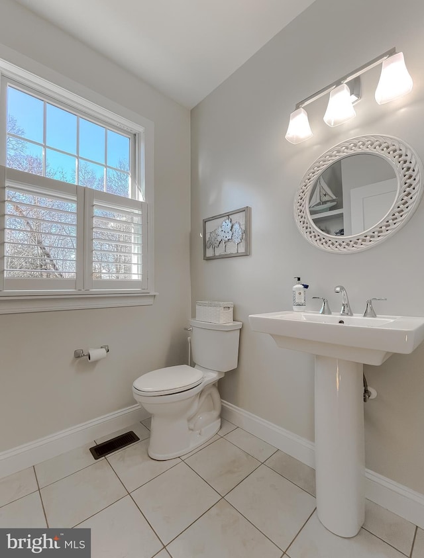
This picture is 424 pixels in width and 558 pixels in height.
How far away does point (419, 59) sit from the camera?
3.67 ft

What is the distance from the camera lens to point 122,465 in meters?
1.45

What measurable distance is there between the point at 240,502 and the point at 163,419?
1.88 feet

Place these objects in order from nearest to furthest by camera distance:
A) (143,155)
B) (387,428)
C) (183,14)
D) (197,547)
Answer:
(197,547) < (387,428) < (183,14) < (143,155)

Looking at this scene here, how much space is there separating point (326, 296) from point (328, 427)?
2.10 feet

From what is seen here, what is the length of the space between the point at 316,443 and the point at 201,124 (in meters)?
2.43

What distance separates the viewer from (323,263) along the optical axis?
4.65 ft

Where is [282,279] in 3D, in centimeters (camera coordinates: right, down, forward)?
(45, 0, 160)

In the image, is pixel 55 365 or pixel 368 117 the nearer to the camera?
pixel 368 117

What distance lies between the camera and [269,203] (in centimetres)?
167

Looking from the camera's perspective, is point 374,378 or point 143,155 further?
point 143,155

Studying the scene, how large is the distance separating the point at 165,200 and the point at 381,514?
2309 mm

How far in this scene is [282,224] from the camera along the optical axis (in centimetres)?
161

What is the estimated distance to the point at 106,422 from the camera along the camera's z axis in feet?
5.74

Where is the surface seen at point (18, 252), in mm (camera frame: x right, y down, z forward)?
(-1108, -152, 1445)

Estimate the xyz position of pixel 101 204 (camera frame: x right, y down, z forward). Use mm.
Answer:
(-767, -517, 1747)

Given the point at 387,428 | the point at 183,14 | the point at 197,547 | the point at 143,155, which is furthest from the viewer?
the point at 143,155

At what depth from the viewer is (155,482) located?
132cm

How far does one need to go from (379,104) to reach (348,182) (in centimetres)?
36

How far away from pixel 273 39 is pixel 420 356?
2069mm

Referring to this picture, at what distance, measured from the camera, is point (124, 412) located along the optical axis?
184 cm

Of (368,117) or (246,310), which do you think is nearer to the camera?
(368,117)

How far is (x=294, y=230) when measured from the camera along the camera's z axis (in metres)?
1.55
